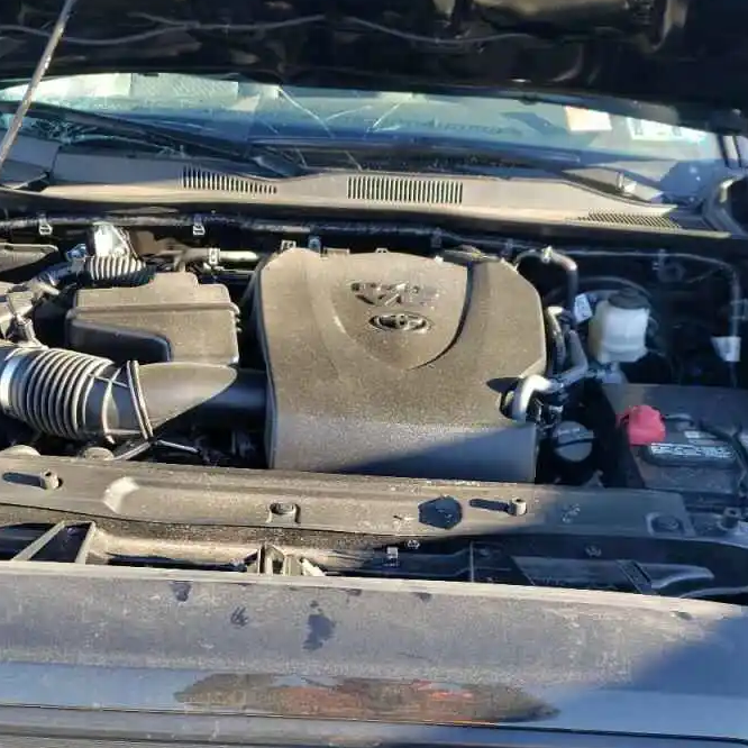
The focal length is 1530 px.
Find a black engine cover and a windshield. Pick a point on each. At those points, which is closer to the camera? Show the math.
Black engine cover: at (398, 363), depth ≈ 198.3 cm
Windshield: at (393, 119), depth ≈ 243.8 cm
Comparison: 198.3 < 243.8
Closer: black engine cover
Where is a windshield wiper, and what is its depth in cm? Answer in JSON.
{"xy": [477, 162], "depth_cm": 238.4}
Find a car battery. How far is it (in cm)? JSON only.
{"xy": [717, 458], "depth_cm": 196.6}
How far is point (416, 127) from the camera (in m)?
2.434
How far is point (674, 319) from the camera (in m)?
2.422
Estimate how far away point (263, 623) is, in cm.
141.3
